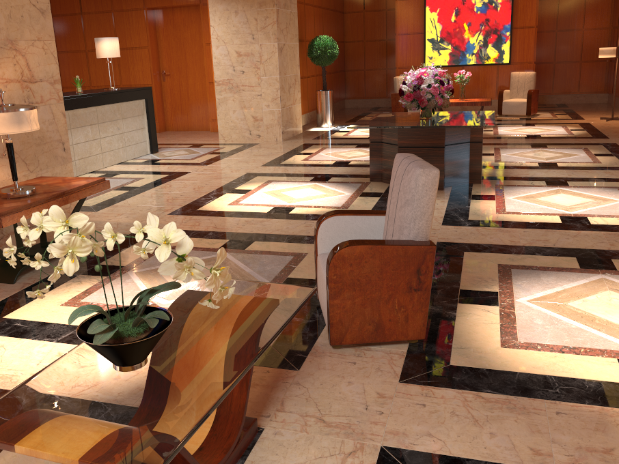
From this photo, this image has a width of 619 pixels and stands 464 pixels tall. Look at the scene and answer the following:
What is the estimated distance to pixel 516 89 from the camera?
13.8 metres

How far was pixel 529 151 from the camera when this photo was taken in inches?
360

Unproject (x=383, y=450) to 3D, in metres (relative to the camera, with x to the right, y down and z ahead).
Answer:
(0.30, 0.88, 2.46)

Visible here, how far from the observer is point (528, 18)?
13853mm

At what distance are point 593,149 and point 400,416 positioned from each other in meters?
7.73

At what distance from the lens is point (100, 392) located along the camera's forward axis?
6.62 ft

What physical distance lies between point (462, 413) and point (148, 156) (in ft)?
28.0

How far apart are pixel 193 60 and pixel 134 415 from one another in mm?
12254

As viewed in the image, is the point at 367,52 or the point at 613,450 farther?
the point at 367,52

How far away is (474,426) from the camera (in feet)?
8.51

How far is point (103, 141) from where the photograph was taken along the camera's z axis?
9198 mm

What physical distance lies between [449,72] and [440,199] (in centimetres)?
912

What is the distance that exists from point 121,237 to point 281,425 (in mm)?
1205

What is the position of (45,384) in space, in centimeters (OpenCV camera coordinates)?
(-91, 53, 208)

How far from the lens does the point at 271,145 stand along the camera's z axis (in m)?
11.0

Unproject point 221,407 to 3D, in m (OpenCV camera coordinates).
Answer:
(-0.36, 0.71, 2.48)

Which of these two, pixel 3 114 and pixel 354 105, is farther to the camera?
pixel 354 105

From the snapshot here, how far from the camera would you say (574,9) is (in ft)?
50.7

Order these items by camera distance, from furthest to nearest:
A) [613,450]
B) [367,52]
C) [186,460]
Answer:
[367,52], [613,450], [186,460]

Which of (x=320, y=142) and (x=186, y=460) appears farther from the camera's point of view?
(x=320, y=142)

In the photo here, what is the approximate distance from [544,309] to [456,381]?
1067 millimetres

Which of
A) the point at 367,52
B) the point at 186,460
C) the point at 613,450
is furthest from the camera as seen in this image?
the point at 367,52

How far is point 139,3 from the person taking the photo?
41.8 ft
